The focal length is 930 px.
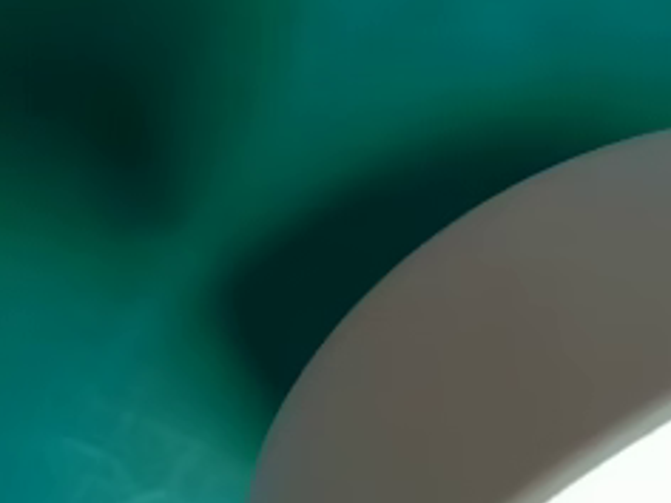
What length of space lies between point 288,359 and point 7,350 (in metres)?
0.04

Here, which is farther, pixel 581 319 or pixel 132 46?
pixel 132 46

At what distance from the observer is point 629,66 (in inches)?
5.34

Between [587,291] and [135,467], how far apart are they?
0.09 meters

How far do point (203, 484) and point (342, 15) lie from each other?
73mm

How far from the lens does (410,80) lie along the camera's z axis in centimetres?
12.8

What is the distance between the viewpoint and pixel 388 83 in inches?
5.03

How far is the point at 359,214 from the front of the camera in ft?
0.44

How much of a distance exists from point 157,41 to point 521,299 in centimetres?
6.1

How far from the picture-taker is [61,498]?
0.14 m

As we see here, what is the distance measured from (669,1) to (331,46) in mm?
47

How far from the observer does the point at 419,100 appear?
0.13 metres

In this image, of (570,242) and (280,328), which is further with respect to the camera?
(280,328)

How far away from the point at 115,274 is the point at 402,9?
0.05m

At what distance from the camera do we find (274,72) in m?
0.12

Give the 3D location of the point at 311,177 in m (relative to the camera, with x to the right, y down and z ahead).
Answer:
(-0.004, -0.010, 0.130)

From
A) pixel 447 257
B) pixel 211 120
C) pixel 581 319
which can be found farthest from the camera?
pixel 211 120

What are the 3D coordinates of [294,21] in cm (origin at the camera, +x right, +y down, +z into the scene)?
(-0.6, -2.9, 12.2)

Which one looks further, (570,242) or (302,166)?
(302,166)

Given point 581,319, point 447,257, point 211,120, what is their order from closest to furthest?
point 581,319, point 447,257, point 211,120

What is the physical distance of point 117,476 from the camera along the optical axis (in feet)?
0.46

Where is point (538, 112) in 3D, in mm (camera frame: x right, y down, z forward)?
(28, -19, 135)

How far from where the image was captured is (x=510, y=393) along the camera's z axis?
2.85 inches
